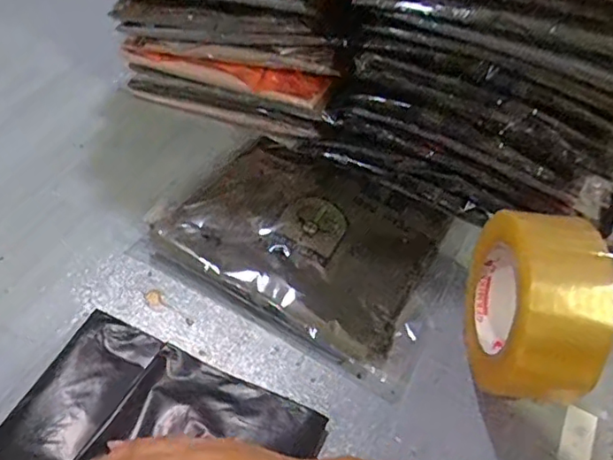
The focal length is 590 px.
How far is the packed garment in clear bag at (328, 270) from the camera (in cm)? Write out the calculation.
Edges: (149, 213), (416, 351)
Physical size ~ 26.7 cm
Size in pixels = sqrt((416 - 149)**2 + (351 - 213)**2) = 301 px
Depth = focal length * physical size / size in pixels = 590 * 26.7 / 301 = 52.3 cm
